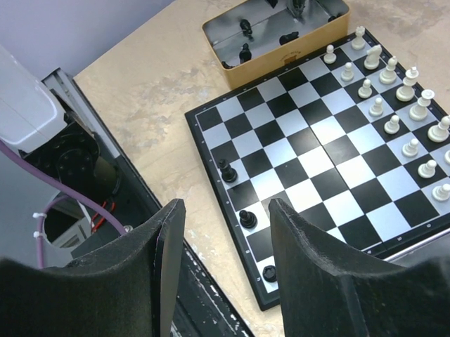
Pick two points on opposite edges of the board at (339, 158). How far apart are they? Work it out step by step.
True size: about 28.1 cm
Endpoints: (222, 212), (444, 111)
Size in pixels = sqrt((444 - 222)^2 + (212 - 111)^2) = 244 px
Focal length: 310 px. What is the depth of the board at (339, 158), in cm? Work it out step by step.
Depth = focal length * true size / size in pixels = 310 * 28.1 / 244 = 35.7 cm
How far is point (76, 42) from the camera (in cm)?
56.1
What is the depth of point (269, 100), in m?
0.41
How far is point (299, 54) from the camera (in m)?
0.42
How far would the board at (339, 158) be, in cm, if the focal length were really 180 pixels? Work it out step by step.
Depth = focal length * true size / size in pixels = 180 * 28.1 / 244 = 20.7 cm
